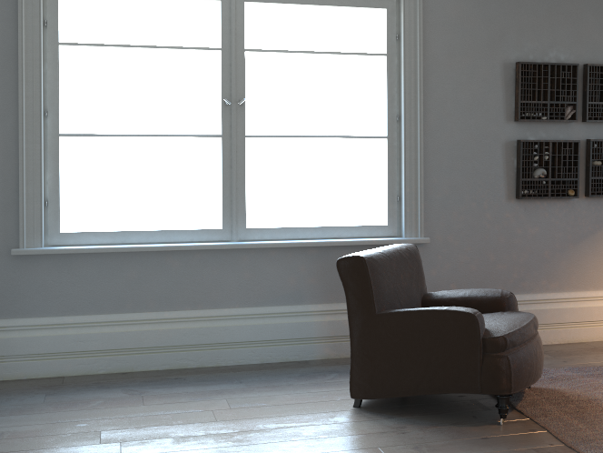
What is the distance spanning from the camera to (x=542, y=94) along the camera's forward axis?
5.61m

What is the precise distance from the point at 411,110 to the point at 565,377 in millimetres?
1968

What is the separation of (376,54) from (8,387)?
10.1 ft

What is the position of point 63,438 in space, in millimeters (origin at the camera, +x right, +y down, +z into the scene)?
(-1094, 971, 3803)

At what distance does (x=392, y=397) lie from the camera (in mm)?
4101

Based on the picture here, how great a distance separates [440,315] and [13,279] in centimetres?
259

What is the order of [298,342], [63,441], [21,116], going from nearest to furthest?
1. [63,441]
2. [21,116]
3. [298,342]

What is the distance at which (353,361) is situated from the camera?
418cm

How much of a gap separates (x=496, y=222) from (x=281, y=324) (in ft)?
5.45

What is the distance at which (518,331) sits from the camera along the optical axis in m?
3.97

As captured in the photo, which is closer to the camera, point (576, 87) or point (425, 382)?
point (425, 382)

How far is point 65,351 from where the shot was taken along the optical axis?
4958 mm

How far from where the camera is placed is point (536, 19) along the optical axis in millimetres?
5585

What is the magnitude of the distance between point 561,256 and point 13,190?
146 inches

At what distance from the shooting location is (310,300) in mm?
5330

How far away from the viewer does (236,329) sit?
17.0ft

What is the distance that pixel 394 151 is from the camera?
5.44 meters

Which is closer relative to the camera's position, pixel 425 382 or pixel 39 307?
pixel 425 382

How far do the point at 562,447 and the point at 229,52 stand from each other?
3.07 m

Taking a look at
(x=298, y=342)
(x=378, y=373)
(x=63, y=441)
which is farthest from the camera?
(x=298, y=342)

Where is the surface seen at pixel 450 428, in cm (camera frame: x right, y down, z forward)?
(71, 95, 386)

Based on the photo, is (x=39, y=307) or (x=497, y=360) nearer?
(x=497, y=360)

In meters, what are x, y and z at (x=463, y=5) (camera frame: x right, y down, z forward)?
(1.12, -1.53, 5.45)
